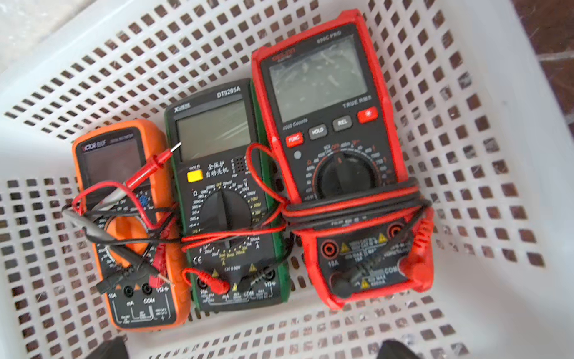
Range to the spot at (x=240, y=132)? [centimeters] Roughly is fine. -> 22 centimeters
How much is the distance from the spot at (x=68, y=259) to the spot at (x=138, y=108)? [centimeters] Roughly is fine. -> 14 centimeters
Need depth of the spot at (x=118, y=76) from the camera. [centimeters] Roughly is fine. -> 20 centimeters
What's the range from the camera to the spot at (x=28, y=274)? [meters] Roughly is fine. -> 0.20 meters
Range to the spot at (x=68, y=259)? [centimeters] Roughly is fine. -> 23 centimeters
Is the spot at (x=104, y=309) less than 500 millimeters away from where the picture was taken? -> Yes
